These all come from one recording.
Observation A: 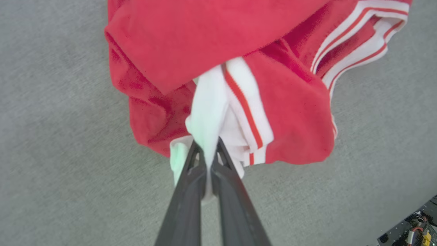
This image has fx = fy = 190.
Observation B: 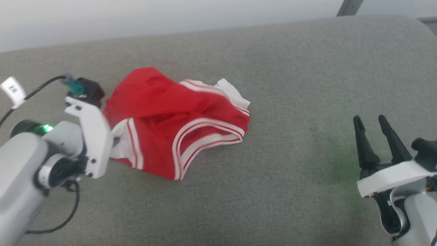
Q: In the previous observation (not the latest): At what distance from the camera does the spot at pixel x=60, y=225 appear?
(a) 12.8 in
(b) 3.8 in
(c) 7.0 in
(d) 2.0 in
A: c
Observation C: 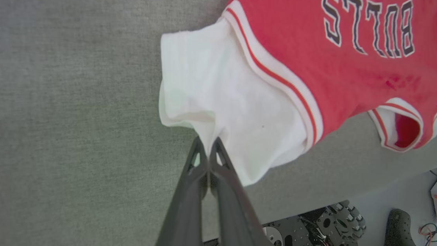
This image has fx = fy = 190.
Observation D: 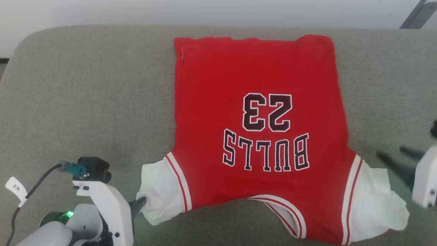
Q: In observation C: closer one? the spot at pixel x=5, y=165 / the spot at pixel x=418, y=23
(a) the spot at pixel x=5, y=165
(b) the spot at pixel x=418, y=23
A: a
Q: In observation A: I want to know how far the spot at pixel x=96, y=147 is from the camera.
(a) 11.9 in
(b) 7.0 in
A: b
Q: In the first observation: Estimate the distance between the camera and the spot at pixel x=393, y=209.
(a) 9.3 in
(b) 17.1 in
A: a
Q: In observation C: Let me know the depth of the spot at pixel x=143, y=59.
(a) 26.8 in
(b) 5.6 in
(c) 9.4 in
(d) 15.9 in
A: b
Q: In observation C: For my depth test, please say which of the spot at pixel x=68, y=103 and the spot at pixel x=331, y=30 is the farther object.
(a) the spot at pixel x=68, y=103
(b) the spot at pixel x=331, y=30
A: b
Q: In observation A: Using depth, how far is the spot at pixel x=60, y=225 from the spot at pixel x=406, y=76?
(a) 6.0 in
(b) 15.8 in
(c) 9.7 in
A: b
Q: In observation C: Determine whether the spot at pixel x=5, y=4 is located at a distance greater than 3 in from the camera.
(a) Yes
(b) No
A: a
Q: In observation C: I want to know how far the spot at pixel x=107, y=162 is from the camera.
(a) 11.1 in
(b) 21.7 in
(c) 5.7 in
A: c
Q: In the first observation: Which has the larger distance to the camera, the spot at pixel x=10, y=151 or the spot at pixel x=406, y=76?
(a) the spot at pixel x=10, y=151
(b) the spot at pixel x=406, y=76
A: b
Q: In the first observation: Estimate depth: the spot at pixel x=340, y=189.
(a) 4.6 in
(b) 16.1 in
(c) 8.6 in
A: c
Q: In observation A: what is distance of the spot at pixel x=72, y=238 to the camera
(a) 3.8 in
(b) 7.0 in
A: b
